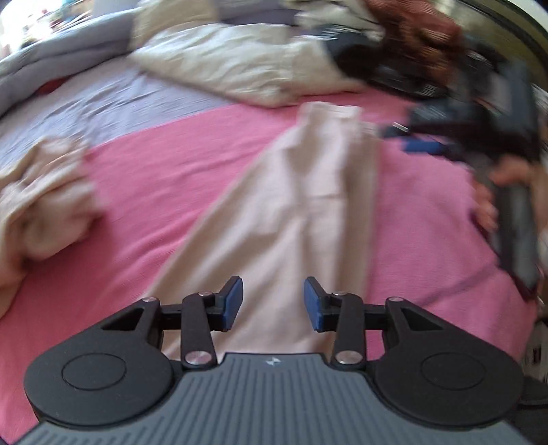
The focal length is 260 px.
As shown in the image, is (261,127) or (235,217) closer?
(235,217)

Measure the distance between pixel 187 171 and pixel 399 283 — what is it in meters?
0.255

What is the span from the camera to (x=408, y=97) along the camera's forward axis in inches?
19.69

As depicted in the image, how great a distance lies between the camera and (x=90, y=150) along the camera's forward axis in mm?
297

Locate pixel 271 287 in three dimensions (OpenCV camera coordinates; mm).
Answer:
(-3, 50, 194)

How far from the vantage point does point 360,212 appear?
255 mm

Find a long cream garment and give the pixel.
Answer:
(298,205)

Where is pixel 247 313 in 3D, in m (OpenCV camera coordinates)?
(-0.021, 0.068, 0.184)

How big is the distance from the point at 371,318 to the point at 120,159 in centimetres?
33.8

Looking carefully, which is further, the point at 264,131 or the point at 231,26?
the point at 231,26

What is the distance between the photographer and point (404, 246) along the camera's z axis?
239 millimetres

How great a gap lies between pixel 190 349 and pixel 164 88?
50.9 centimetres

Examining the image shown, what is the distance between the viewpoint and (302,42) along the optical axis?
0.437m

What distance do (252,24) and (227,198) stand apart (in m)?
0.571

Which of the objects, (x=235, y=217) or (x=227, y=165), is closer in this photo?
(x=235, y=217)

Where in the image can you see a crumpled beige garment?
(45,202)

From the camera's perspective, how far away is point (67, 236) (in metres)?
0.171

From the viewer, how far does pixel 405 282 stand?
213mm

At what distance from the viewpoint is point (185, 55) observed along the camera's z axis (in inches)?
16.39
